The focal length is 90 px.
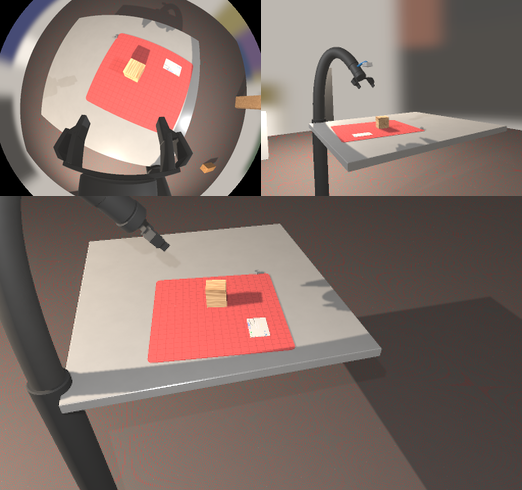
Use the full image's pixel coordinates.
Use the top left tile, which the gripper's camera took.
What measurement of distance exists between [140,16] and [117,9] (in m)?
0.712

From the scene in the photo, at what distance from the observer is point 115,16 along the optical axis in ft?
1.172

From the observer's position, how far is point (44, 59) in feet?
4.406

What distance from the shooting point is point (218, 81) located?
3.814 ft

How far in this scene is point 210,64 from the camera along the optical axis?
3.872 ft

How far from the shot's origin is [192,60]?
33.4 centimetres

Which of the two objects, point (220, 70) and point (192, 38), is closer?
point (192, 38)

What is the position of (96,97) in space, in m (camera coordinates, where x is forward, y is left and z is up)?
(0.345, 0.146, 0.003)

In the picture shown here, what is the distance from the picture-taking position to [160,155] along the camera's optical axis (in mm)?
85

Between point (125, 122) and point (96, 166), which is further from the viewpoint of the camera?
point (96, 166)

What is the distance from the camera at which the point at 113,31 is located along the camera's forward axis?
0.353 m

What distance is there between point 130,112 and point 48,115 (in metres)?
0.518

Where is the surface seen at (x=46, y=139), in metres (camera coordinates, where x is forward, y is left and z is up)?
(1.281, 2.233, -1.099)

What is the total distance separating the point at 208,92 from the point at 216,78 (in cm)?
50.2

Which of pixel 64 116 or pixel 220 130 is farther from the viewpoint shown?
pixel 220 130

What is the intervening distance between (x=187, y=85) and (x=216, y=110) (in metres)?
1.787

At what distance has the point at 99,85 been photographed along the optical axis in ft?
1.134
